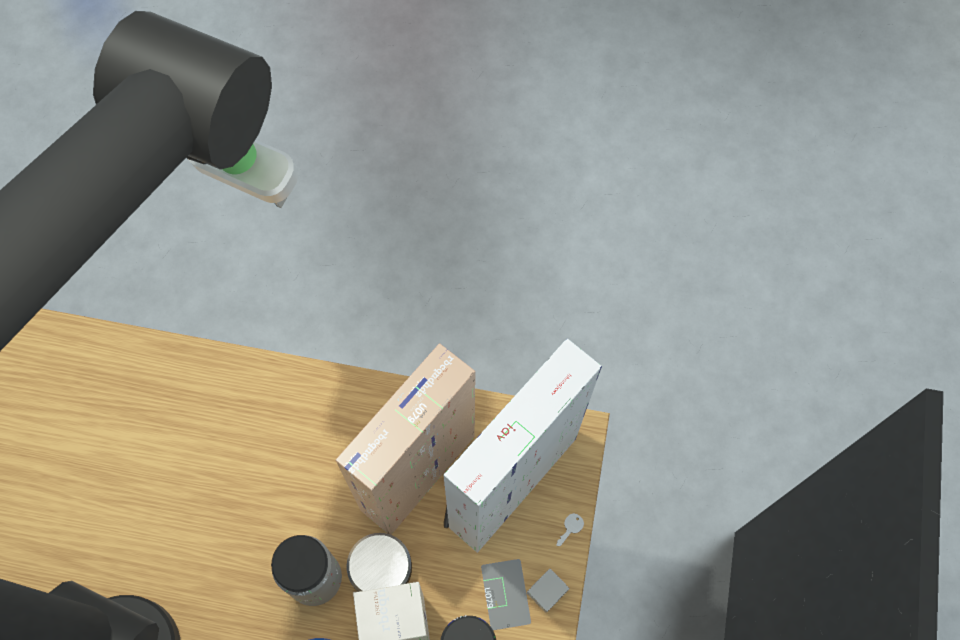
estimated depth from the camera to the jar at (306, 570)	126 cm
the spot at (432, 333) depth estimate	222 cm
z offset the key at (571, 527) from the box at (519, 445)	28 cm
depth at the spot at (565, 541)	141 cm
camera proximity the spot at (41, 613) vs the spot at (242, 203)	the spot at (41, 613)
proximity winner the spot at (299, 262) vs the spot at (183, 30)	the spot at (183, 30)
